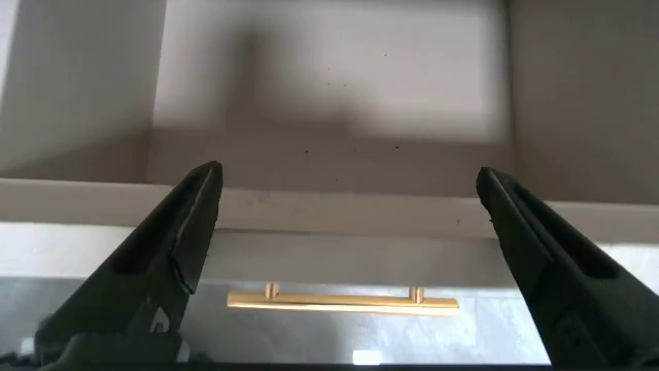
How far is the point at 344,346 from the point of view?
25.47 inches

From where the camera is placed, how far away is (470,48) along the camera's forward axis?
32.7 centimetres

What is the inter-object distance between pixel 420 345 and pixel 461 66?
0.54 m

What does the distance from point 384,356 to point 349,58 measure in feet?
1.85

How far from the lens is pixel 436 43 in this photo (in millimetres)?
325

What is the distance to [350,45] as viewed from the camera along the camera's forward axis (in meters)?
0.32

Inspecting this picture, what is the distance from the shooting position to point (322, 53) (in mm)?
318

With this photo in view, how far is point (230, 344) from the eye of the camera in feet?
2.08

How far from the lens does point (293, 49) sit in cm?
31.6

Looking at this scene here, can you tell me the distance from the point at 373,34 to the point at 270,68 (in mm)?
104

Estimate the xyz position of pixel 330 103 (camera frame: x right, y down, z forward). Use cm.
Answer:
(0.2, -7.5, 31.3)

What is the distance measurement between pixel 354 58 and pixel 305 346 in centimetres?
54.3

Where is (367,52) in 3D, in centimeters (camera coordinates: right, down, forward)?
(3.7, -12.6, 32.0)

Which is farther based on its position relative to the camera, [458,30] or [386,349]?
[386,349]

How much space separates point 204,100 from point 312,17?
0.427 feet

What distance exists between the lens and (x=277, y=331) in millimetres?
638

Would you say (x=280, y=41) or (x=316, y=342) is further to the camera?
(x=316, y=342)

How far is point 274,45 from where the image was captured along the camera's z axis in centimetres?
31.5

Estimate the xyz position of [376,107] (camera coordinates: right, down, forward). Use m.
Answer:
(0.045, -0.072, 0.315)

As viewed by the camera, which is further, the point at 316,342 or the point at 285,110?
the point at 316,342

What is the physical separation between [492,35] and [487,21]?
0.050 ft
